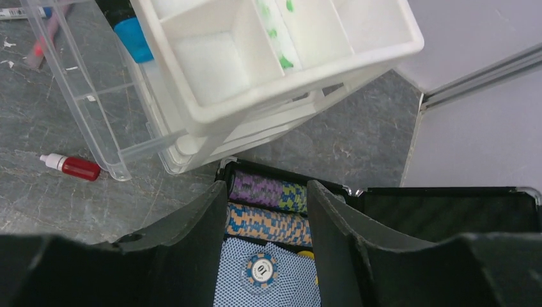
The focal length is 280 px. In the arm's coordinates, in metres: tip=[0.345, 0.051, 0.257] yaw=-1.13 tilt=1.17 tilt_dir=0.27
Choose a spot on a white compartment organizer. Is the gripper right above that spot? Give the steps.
White compartment organizer: pixel (251, 54)
Spot straight below the gripper: (198, 208)
Offset right in the image ≈ -0.004 m
Offset up in the image ≈ 0.090 m
Image right, in the arm's axes = (cos(yaw), sin(yaw)) = (cos(-1.13), sin(-1.13)) = (0.427, -0.904)
Image up, in the arm's axes = (-sin(yaw), cos(yaw)) = (0.904, 0.427)
Move = offset right · image right + offset up · image up = -0.004 · (0.427, -0.904) + 0.090 · (0.904, 0.427) = (0.080, 0.042) m
Goal = tip + move = (0.345, 0.051) + (0.080, 0.042) = (0.425, 0.093) m
Length of the move = √(0.080² + 0.042²) = 0.090 m
Lined up (within 0.02 m)? 0.090 ≥ 0.02, so no
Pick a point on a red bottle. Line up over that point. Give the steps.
Red bottle: pixel (74, 166)
Spot straight below the gripper: (198, 208)
Offset right in the image ≈ -0.145 m
Offset up in the image ≈ 0.042 m
Image right, in the arm's axes = (cos(yaw), sin(yaw)) = (cos(-1.13), sin(-1.13)) = (0.427, -0.904)
Image up, in the arm's axes = (-sin(yaw), cos(yaw)) = (0.904, 0.427)
Move = offset right · image right + offset up · image up = -0.145 · (0.427, -0.904) + 0.042 · (0.904, 0.427) = (-0.024, 0.149) m
Goal = tip + move = (0.345, 0.051) + (-0.024, 0.149) = (0.321, 0.200) m
Length of the move = √((-0.024)² + 0.149²) = 0.151 m
Lined up already (within 0.02 m)? 0.151 ≥ 0.02, so no
